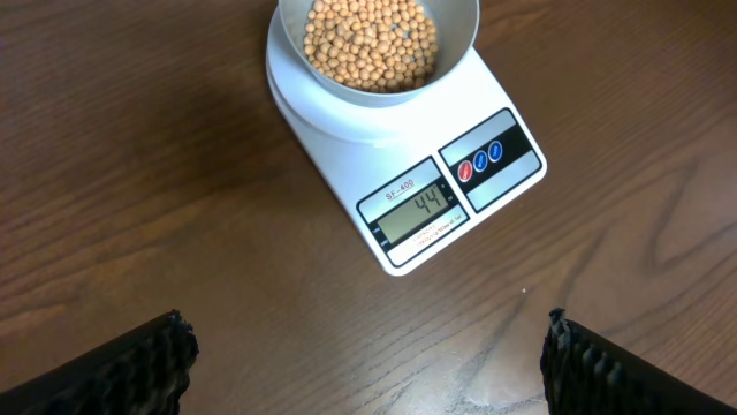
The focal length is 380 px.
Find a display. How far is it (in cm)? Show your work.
Location: (408, 217)
Opposite edges: (384, 232), (441, 194)
Apparent size = sqrt((441 - 384)^2 + (232 - 194)^2) = 69 px
Physical size: about 5.1 cm
Distance = focal length * physical size / apparent size = 380 * 5.1 / 69 = 28.1 cm
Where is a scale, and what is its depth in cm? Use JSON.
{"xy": [426, 161], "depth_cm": 27.3}
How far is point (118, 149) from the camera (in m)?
0.273
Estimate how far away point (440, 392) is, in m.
0.270
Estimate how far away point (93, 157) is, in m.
0.270
